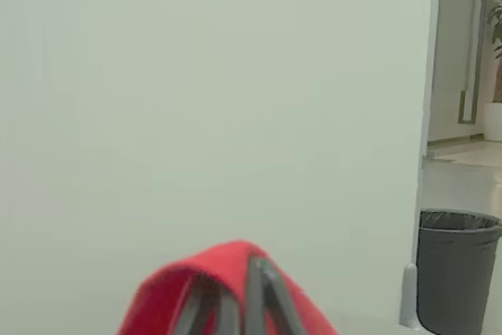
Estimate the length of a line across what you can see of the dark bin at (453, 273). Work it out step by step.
Physical span ≈ 21.2 cm
Edge pixels: (414, 266), (490, 281)
Apparent span = √((490 - 414)² + (281 - 266)²) = 77 px
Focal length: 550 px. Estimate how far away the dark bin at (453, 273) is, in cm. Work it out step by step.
Depth = focal length × physical span / apparent span = 550 × 21.2 / 77 = 151.4 cm
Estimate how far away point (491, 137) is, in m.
4.549
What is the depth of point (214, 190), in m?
1.023
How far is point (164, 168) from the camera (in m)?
0.953
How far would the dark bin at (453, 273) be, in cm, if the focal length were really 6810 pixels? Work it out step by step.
Depth = focal length × physical span / apparent span = 6810 × 21.2 / 77 = 1875.0 cm
